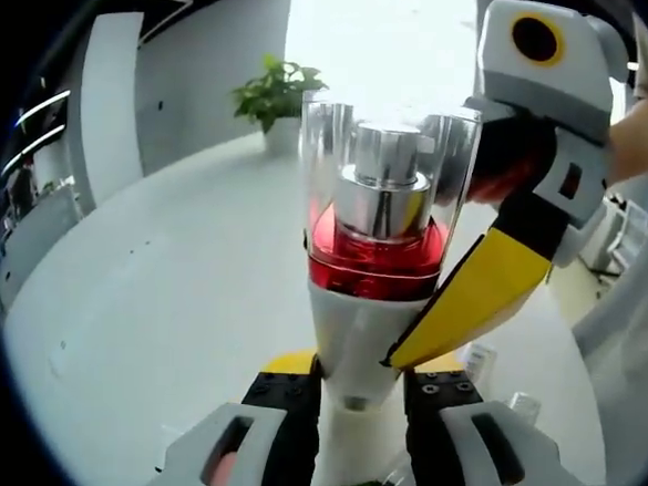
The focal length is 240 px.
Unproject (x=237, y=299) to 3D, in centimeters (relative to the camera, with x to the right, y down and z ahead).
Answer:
(-8.7, 5.5, 21.8)

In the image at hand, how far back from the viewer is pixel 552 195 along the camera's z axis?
0.051 meters

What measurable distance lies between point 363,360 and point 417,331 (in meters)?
0.025

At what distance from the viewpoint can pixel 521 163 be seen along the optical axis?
8.4 centimetres

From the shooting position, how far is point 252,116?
662 millimetres

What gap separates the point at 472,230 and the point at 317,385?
0.340 metres

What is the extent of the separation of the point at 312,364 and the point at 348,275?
5.3 centimetres

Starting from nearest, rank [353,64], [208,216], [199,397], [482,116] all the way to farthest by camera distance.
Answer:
1. [482,116]
2. [199,397]
3. [208,216]
4. [353,64]

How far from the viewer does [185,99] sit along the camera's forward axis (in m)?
1.880

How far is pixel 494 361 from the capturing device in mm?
140

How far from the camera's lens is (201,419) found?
0.116m

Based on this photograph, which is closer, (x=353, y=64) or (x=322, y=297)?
(x=322, y=297)

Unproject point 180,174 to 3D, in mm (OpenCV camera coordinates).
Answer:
(-497, -233, 668)

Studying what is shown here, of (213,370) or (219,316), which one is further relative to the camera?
(219,316)

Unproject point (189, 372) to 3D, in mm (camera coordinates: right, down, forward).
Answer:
(-114, 102, 148)

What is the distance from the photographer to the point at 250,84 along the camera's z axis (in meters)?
0.633

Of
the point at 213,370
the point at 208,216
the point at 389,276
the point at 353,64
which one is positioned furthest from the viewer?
the point at 353,64

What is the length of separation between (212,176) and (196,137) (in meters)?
2.145

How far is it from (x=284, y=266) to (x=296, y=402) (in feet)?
0.654

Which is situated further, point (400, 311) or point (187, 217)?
point (187, 217)

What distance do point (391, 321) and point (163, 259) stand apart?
0.326 metres

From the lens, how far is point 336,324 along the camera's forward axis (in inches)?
2.82

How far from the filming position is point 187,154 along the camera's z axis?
2.240 metres
